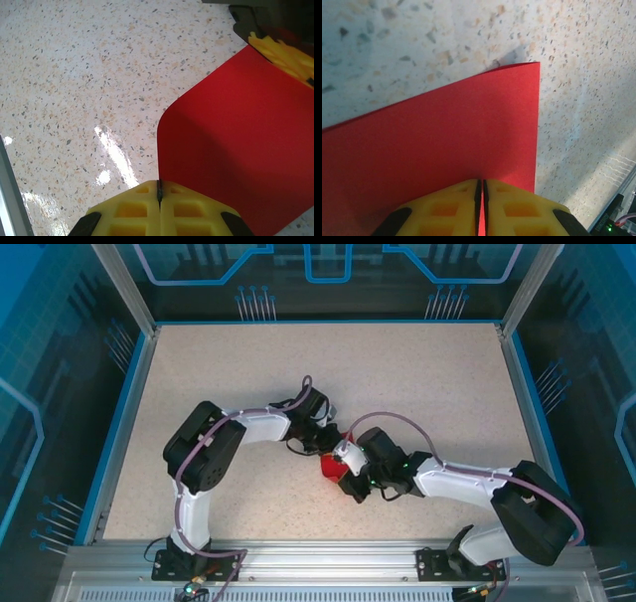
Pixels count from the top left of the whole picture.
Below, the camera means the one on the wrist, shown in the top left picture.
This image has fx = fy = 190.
3D dist the point at (277, 135) to the table at (112, 147):
112 millimetres.
the table at (112, 147) camera depth:
149 millimetres.
the point at (72, 186) depth:
153 millimetres.
shallower of the point at (107, 191) and the point at (295, 110):
The point at (295, 110).
farther from lens, the point at (277, 135) or the point at (160, 143):
The point at (160, 143).
viewer distance to the point at (24, 176):
169 millimetres.
the point at (189, 24) ↔ the point at (107, 191) distance:
142 millimetres.
lens-to-point at (189, 24) distance:
149 millimetres.
